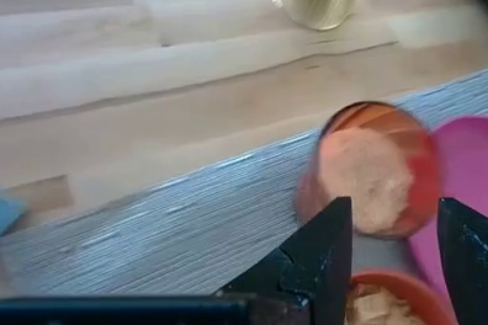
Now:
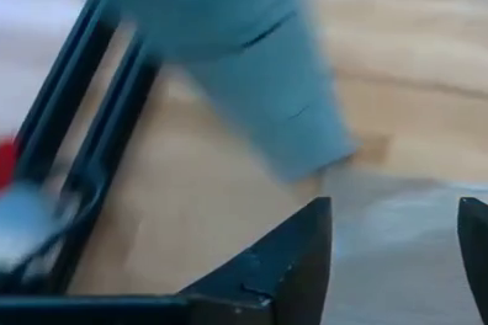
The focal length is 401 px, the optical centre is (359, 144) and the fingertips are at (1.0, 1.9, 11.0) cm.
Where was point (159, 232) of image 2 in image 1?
out of view
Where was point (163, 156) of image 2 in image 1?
out of view
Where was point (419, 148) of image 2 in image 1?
[102, 172]
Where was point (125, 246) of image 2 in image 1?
out of view
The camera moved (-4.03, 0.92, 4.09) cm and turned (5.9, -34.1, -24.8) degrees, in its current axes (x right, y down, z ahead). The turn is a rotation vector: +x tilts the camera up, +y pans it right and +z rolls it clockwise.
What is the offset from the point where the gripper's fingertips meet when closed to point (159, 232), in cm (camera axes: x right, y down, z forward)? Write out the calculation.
In image 1: out of view, so can't triangulate
Depth by eye ≈ 29.1 cm
Right of the camera ≈ -14.7 cm
Down from the camera ≈ 6.4 cm
Offset = (right, down, depth) - fingertips = (-14.7, 6.4, 29.1) - (1.0, 1.9, 11.0) = (-15.7, 4.5, 18.1) cm
Between the fingers? no
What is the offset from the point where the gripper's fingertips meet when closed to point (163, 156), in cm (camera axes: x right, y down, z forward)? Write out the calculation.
In image 1: out of view, so can't triangulate
Depth by eye ≈ 31.1 cm
Right of the camera ≈ -15.4 cm
Down from the camera ≈ 1.0 cm
Offset = (right, down, depth) - fingertips = (-15.4, 1.0, 31.1) - (1.0, 1.9, 11.0) = (-16.4, -0.9, 20.1) cm
Between the fingers? no
